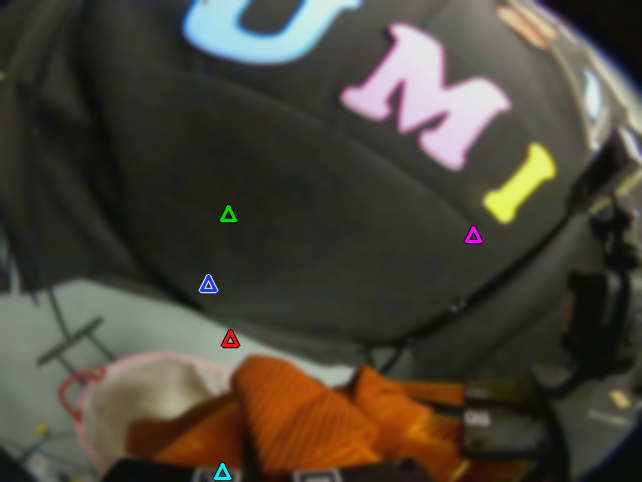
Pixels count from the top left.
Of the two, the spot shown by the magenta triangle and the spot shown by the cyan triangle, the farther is the spot shown by the magenta triangle.
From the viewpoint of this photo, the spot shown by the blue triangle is 75.9 cm away.
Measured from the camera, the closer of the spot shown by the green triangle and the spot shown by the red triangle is the spot shown by the green triangle.
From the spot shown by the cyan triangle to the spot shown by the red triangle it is 95.2 cm.
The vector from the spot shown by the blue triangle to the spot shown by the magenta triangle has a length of 74.9 cm.
